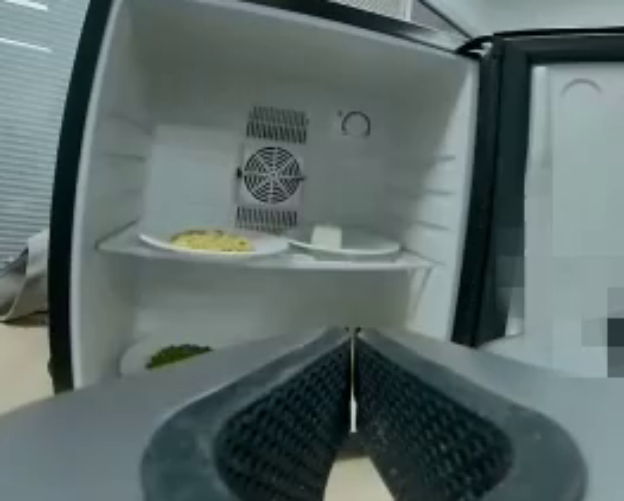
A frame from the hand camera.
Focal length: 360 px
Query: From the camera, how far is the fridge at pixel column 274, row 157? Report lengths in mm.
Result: 492 mm
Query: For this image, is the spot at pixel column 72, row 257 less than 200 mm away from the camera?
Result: no
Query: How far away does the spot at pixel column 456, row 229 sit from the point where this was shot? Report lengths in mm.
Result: 366 mm
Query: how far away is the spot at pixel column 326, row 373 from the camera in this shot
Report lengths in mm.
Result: 103 mm
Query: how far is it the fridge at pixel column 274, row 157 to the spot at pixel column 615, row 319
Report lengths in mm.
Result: 444 mm
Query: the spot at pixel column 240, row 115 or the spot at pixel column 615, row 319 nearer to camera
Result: the spot at pixel column 615, row 319
